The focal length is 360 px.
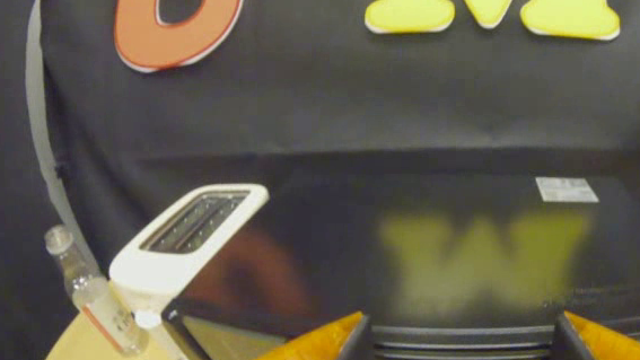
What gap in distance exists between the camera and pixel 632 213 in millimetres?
196

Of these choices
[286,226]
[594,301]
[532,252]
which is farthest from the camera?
[286,226]

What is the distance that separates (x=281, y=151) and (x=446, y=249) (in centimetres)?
35.8

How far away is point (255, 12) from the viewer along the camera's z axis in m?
0.475

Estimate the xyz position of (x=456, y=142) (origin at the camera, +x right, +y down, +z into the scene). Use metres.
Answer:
(0.179, -0.058, 0.456)

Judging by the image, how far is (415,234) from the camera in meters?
0.232

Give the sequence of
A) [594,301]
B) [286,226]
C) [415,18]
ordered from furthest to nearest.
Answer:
[415,18] → [286,226] → [594,301]

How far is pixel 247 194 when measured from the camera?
18.26 inches

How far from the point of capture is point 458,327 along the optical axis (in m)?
0.145

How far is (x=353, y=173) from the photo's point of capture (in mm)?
506

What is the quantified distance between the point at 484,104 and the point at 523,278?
1.104 ft

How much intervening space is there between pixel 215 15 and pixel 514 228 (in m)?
0.523

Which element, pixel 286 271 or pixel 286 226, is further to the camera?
pixel 286 226

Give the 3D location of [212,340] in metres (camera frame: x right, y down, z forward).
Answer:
(-0.074, 0.103, 0.190)

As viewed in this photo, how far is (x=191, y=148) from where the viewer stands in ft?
1.844

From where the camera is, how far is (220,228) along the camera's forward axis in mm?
375

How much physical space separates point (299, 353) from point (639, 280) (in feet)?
0.592

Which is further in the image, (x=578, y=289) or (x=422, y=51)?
(x=422, y=51)

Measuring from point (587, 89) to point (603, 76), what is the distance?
0.115 ft

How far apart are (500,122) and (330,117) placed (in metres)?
0.232

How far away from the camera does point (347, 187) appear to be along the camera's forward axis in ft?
1.069

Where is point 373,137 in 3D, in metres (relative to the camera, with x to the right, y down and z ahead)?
(0.071, -0.066, 0.487)

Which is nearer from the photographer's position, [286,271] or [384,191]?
[286,271]
